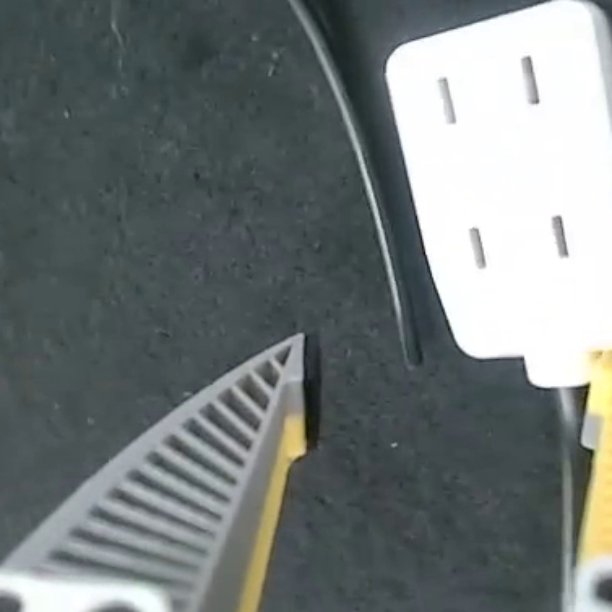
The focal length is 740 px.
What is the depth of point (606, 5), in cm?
11.6
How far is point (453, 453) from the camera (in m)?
0.138
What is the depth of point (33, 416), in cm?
19.0
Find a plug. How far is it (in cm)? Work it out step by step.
Pixel: (507, 101)
Opposite edges: (491, 19), (568, 386)
Apparent size = √((568 − 491)² + (386 − 19)²) = 375 px
Physical size ≈ 5.5 cm
Depth = focal length × physical size / apparent size = 740 × 5.5 / 375 = 10.9 cm
